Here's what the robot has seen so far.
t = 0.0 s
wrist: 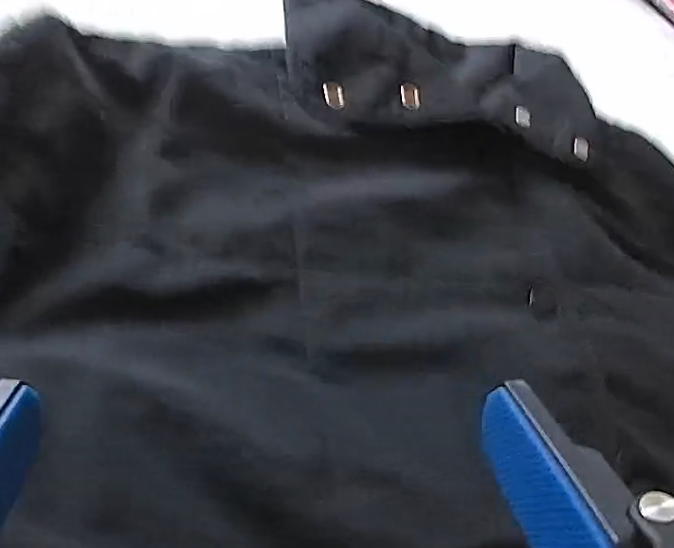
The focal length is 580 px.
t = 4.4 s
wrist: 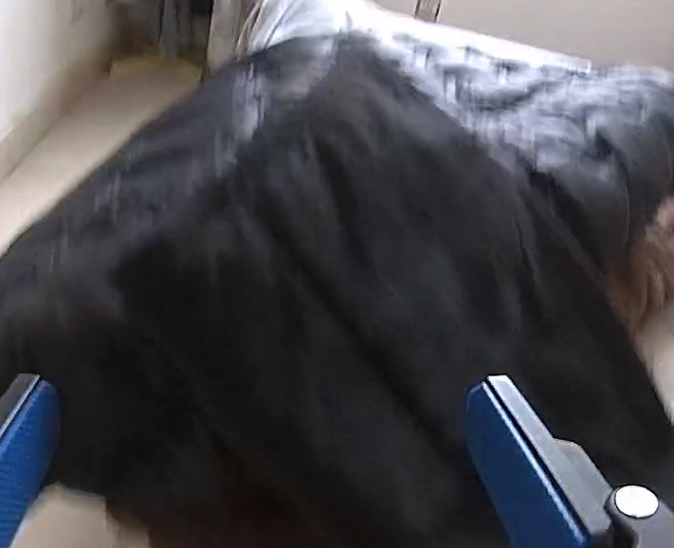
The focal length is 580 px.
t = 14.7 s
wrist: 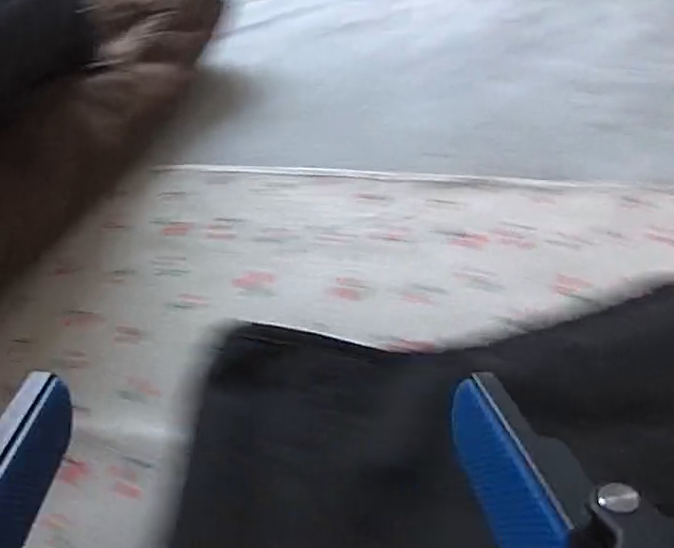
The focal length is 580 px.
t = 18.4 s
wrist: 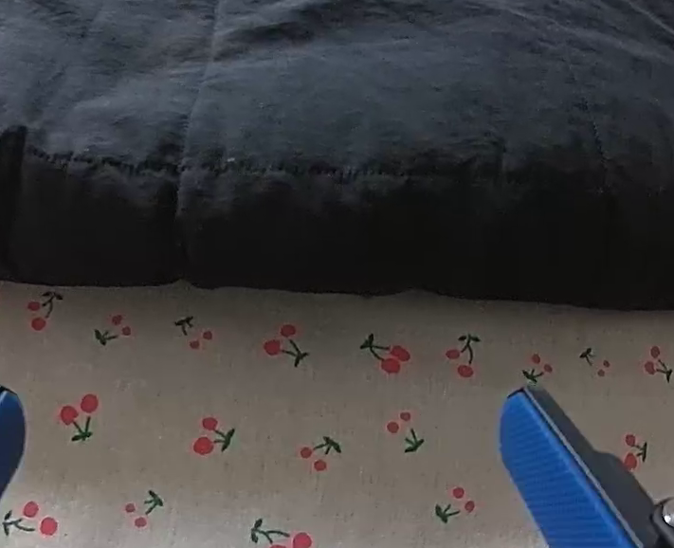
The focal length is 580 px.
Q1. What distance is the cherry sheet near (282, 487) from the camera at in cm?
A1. 16.8

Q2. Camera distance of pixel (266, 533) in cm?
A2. 16.0

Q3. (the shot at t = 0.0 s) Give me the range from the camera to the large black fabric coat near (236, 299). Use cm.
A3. 22.2

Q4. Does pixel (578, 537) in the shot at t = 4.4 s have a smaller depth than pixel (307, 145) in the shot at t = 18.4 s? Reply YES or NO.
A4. YES.

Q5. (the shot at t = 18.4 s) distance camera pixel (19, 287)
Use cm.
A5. 18.8

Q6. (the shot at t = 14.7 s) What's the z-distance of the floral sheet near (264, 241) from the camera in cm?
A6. 27.1

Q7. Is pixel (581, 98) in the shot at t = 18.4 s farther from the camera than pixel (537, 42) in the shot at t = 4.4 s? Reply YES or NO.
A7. NO.

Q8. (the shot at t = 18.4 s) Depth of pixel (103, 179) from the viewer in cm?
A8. 16.4

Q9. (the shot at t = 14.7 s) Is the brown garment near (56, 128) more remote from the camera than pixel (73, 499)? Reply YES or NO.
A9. YES.

